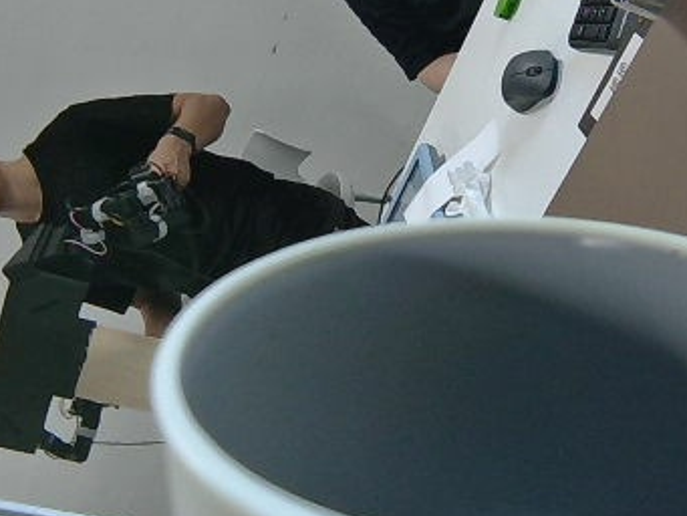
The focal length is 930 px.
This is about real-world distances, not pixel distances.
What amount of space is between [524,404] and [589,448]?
0.012m

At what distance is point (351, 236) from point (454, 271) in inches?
0.65

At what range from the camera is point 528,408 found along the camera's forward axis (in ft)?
0.470

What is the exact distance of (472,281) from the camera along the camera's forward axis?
0.139 metres

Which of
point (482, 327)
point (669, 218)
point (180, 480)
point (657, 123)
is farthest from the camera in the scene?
point (657, 123)

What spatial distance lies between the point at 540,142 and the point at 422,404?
945 millimetres

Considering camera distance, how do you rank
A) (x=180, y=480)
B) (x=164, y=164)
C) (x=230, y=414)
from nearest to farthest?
1. (x=180, y=480)
2. (x=230, y=414)
3. (x=164, y=164)

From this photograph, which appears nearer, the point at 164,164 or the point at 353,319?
the point at 353,319

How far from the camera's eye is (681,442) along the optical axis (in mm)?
136

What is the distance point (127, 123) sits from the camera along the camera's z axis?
2.034m

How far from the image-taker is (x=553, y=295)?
0.455ft

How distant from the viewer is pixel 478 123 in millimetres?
1265

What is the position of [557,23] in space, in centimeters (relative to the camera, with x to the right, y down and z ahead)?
(25.7, -28.2, 109.2)

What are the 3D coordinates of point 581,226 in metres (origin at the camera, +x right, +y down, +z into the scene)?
(0.035, -0.005, 0.136)

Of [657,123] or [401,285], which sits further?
[657,123]

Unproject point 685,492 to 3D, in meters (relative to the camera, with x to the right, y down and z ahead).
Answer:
(0.050, 0.034, 0.136)

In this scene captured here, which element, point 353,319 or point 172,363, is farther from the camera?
point 353,319

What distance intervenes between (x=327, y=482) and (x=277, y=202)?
1.866 metres

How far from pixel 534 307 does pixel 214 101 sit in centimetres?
198.1

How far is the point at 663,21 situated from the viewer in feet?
2.155

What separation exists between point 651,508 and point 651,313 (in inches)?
1.17

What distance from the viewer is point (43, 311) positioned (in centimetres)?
157.9

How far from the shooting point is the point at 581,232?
13.6 centimetres
